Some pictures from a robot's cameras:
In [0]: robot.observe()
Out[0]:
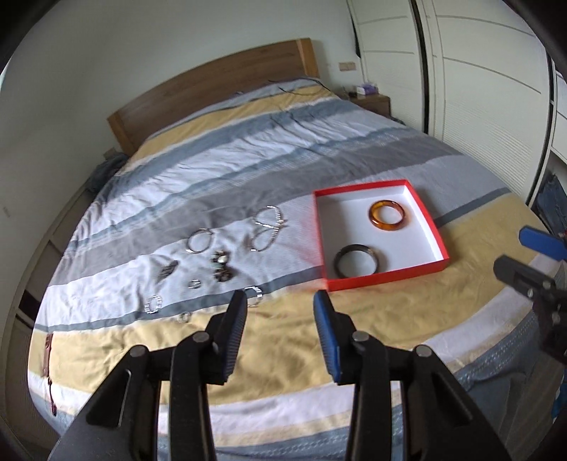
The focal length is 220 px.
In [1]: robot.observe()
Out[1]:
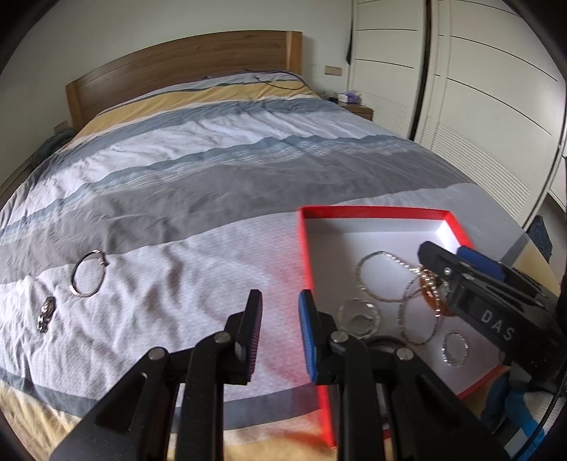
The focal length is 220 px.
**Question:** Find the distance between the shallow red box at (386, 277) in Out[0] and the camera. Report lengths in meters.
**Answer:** 0.29 m

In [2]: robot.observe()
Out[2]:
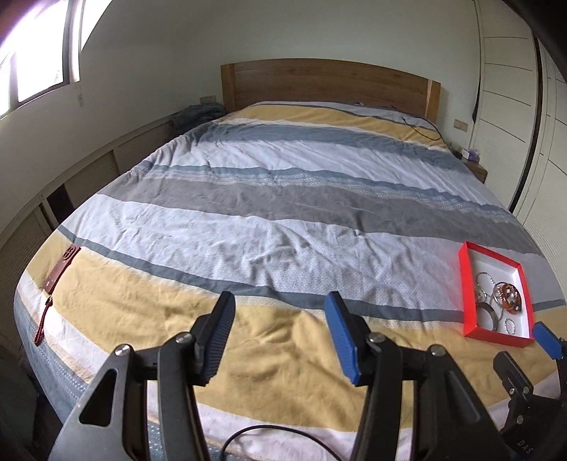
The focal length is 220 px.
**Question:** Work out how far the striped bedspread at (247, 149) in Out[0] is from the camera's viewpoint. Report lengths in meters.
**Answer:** 0.78 m

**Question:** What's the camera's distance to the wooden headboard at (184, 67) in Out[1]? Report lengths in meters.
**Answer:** 1.04 m

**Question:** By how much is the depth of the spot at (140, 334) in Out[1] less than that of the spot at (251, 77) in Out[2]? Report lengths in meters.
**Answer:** 1.29 m

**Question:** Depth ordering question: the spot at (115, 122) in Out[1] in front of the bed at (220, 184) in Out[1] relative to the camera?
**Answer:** nope

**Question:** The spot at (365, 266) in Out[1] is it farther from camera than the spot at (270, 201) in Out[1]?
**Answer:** nope

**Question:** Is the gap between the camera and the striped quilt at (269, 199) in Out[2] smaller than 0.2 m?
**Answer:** nope

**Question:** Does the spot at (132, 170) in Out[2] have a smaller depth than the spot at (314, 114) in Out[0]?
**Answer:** yep

